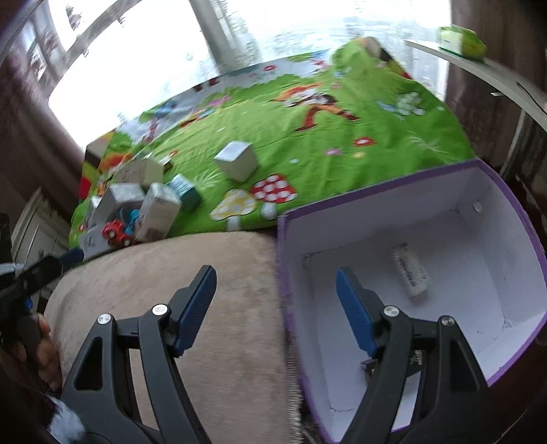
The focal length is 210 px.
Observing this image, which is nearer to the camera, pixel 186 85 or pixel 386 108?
pixel 386 108

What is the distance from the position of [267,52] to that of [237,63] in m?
0.11

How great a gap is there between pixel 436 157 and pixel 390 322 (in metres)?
0.26

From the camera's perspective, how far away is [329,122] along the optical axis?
1.086 ft

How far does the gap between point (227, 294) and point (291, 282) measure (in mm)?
66

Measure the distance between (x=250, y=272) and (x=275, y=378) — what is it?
0.09 m

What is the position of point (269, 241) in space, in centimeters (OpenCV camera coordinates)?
(-0.8, 3.2, 23.3)

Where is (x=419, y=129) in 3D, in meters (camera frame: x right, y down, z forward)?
(0.223, -0.131, 0.255)

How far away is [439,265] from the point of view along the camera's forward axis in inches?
8.94

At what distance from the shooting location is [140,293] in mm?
137

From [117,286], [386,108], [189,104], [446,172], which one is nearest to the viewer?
[117,286]

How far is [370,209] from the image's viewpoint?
23.7cm

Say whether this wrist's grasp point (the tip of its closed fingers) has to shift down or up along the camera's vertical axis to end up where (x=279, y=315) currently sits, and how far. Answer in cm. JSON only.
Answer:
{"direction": "down", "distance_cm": 4.8}

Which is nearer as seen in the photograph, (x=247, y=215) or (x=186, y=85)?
(x=247, y=215)

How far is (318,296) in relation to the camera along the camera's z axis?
0.873 ft

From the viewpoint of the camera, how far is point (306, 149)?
0.974 feet

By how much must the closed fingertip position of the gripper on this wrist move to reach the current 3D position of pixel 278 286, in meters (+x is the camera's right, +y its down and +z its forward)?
(0.000, 0.030, 0.052)

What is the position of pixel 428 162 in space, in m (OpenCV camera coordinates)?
(0.195, -0.064, 0.214)

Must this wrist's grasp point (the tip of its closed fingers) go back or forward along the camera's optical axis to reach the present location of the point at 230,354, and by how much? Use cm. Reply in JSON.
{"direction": "back", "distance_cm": 2.1}

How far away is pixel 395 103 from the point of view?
0.31 m

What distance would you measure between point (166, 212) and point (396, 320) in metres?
0.26

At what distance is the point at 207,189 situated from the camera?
0.31 metres

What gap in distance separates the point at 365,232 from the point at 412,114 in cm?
22.2

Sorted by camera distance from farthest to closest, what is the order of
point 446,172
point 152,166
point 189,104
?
1. point 189,104
2. point 152,166
3. point 446,172

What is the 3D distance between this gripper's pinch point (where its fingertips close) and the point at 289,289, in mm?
60

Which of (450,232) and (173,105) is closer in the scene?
(450,232)

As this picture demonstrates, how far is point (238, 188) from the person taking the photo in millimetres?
284
